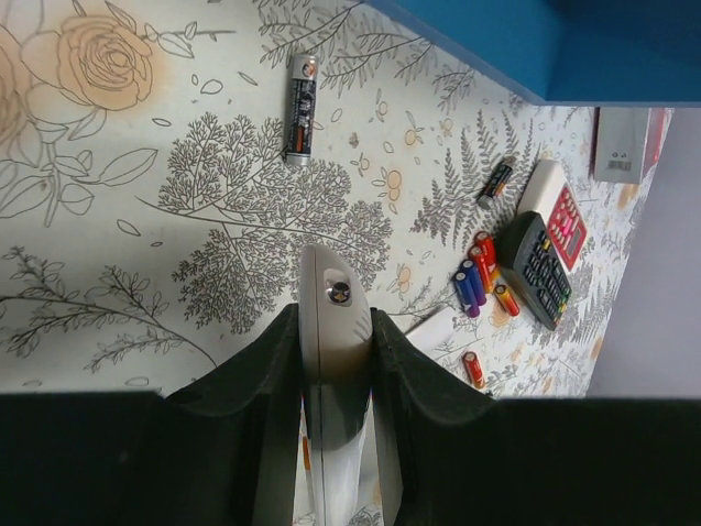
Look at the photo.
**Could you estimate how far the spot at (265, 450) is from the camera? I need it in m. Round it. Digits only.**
0.07

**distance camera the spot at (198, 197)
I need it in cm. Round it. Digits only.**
16

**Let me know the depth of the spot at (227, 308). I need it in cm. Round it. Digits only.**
18

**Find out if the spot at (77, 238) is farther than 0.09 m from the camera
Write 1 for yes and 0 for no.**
1

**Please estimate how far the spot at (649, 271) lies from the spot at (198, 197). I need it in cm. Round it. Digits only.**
70

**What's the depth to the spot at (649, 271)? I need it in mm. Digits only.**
645

